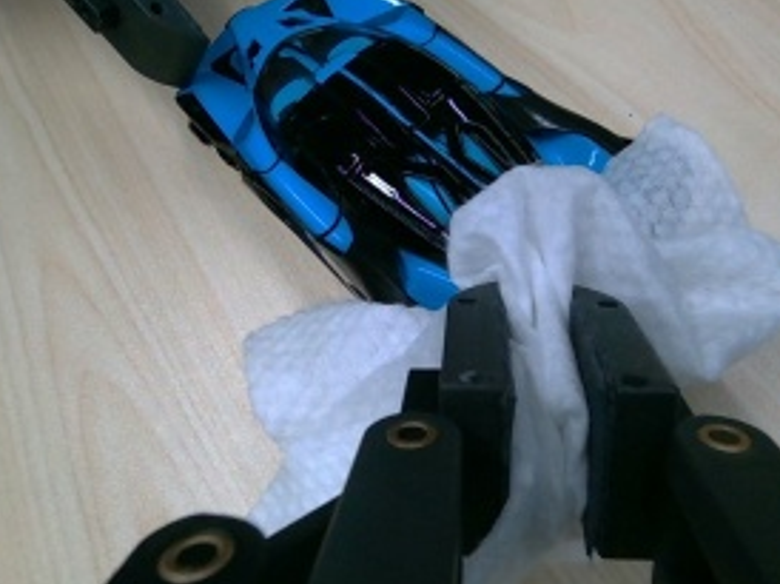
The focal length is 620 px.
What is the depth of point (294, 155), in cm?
15.0
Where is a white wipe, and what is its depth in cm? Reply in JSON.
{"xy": [639, 235], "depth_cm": 10.2}
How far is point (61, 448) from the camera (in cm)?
15.1
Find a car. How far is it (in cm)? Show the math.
Pixel: (365, 121)
Edge pixels: (288, 221), (463, 46)
Size in pixels = sqrt((463 - 288)**2 + (221 - 46)**2) = 247 px
True size ~ 6.4 cm
Distance = focal length * true size / size in pixels = 620 * 6.4 / 247 = 16.1 cm
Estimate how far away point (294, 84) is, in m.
0.156
